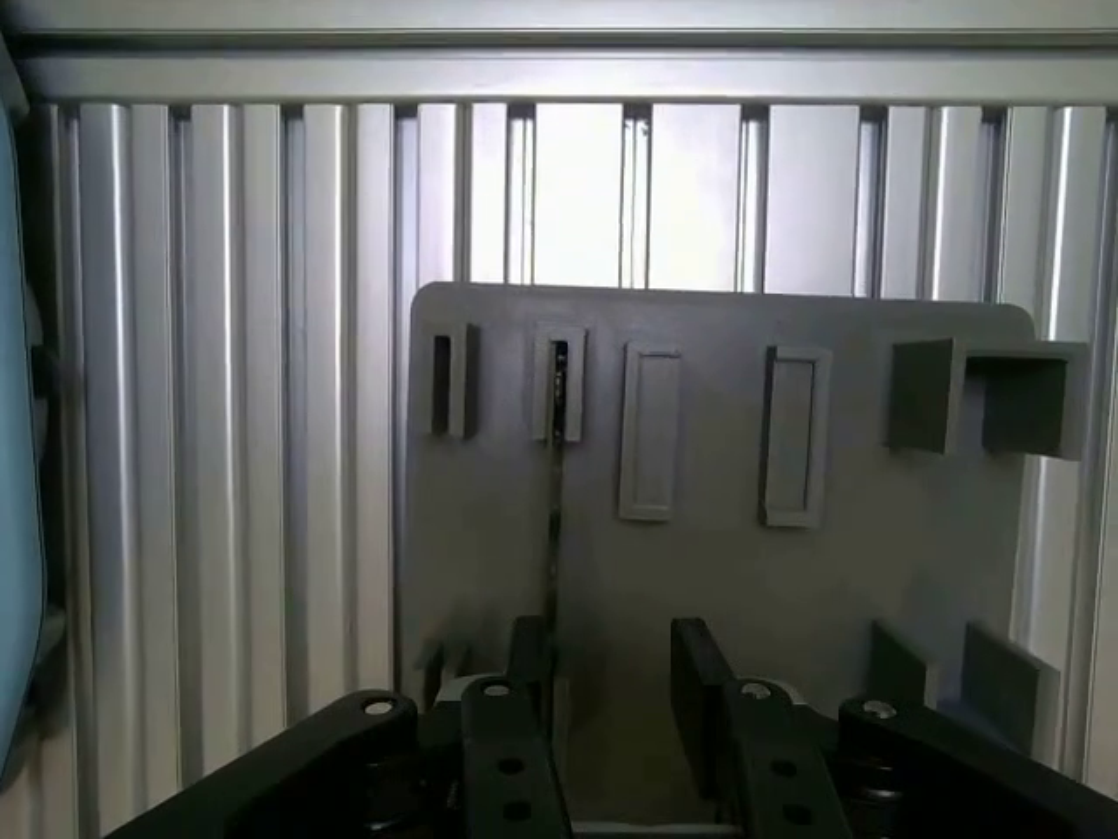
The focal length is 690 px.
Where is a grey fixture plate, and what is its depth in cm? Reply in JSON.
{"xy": [739, 497], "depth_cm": 23.1}
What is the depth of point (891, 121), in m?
0.23
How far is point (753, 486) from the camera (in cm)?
23.1
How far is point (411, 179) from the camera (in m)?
0.24
